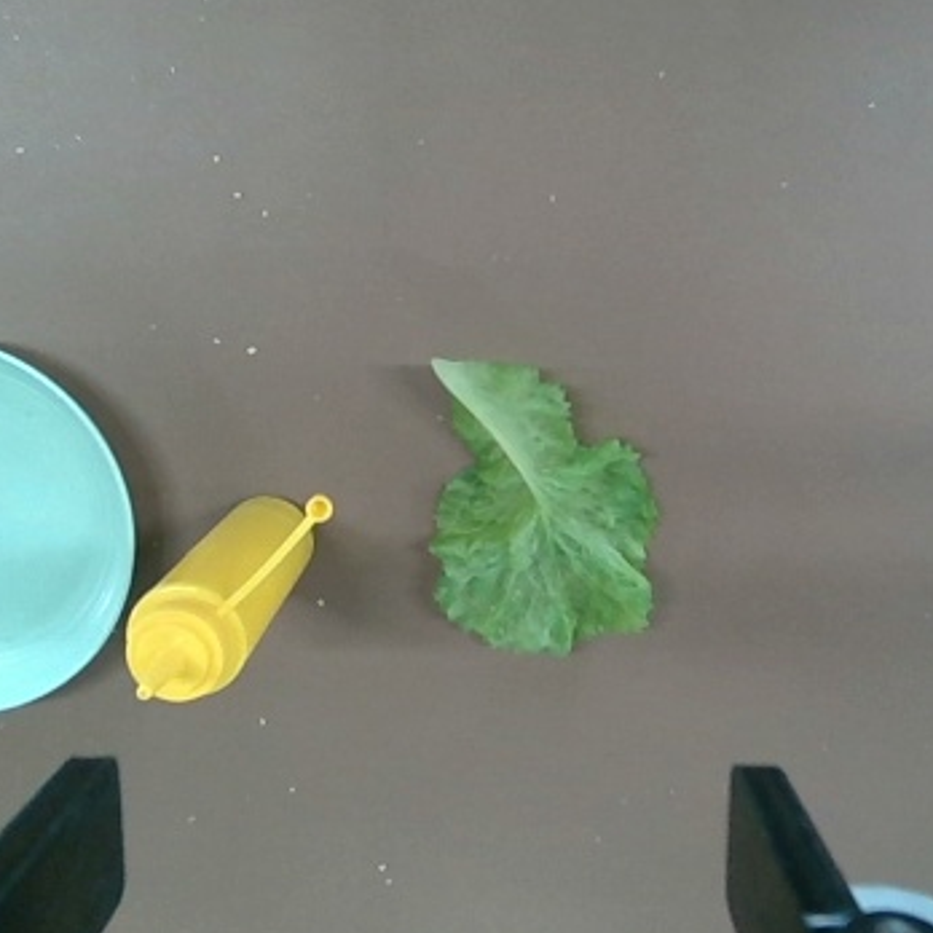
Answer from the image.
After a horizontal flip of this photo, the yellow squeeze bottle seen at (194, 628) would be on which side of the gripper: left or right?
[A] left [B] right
[B] right
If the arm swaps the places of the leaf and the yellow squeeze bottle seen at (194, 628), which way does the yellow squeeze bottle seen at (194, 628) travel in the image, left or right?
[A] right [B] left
[A] right
